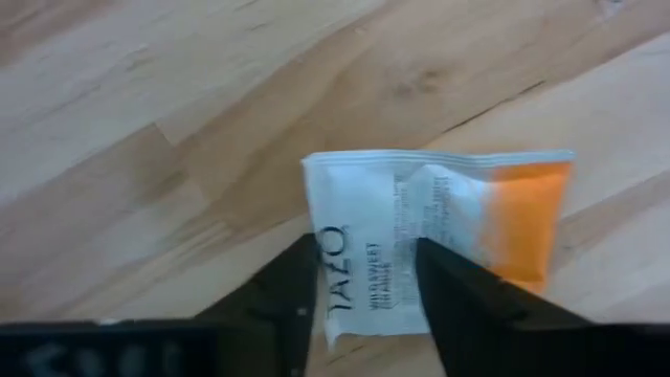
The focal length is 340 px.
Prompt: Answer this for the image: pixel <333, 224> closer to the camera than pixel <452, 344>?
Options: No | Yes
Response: No

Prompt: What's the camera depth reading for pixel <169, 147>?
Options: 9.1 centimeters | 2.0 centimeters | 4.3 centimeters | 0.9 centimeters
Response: 9.1 centimeters

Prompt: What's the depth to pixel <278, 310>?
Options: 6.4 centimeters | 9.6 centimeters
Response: 6.4 centimeters

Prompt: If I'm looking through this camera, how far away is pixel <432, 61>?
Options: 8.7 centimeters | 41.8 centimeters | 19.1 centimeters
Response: 8.7 centimeters

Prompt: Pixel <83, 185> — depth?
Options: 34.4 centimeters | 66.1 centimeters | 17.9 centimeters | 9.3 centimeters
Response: 9.3 centimeters

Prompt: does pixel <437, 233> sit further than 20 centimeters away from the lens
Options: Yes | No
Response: No

